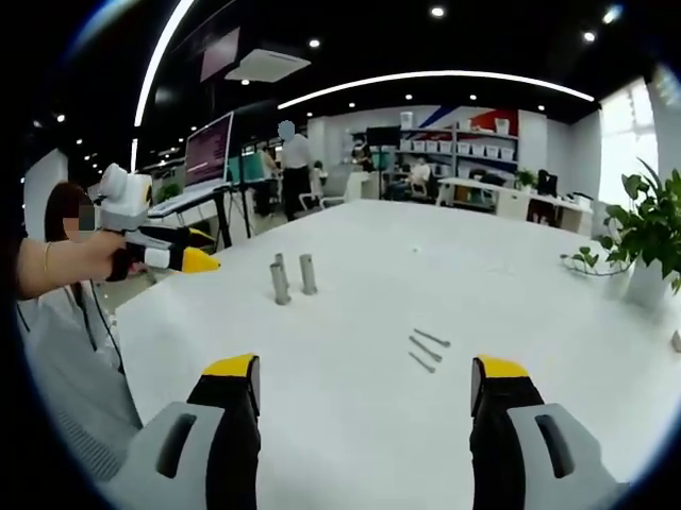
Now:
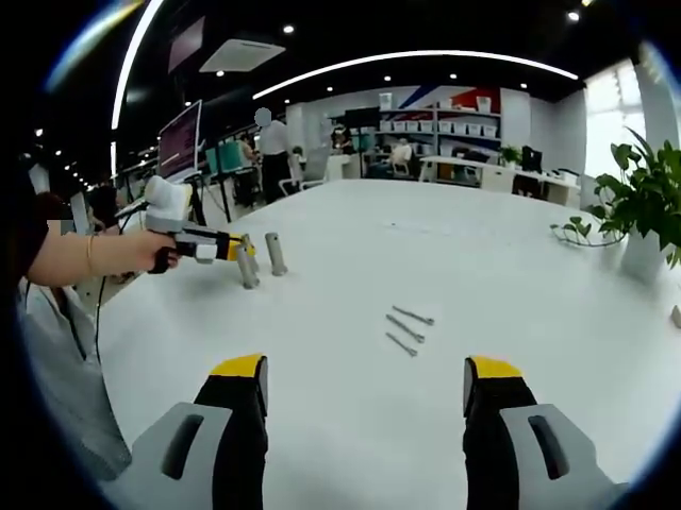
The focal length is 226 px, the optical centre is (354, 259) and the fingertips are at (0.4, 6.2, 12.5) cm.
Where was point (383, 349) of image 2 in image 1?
[403, 367]
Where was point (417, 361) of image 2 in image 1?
[434, 379]
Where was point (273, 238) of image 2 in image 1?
[307, 259]
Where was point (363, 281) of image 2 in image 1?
[387, 304]
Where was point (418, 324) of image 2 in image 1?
[436, 345]
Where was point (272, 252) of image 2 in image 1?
[305, 272]
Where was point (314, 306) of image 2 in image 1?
[343, 325]
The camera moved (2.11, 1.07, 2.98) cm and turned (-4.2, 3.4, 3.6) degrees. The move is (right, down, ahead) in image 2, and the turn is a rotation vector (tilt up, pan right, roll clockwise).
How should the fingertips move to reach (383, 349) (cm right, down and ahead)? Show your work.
Same point in image 1: (403, 367)
Lens distortion: too large to triangulate
Depth ≈ 20.2 cm
Right of the camera ≈ 2.7 cm
Down from the camera ≈ 8.6 cm
From the fingertips = (right, down, depth) − fingertips = (2.7, 8.6, 20.2) − (0.4, 6.2, 12.5) = (2.3, 2.4, 7.7) cm
Is that point where the fingertips would close? no
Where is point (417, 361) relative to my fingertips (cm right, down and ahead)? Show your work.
Same point in image 1: (434, 379)
Lens distortion: too large to triangulate
Depth ≈ 18.4 cm
Right of the camera ≈ 5.7 cm
Down from the camera ≈ 9.3 cm
From the fingertips = (right, down, depth) − fingertips = (5.7, 9.3, 18.4) − (0.4, 6.2, 12.5) = (5.3, 3.1, 5.9) cm
Is that point where the fingertips would close? no
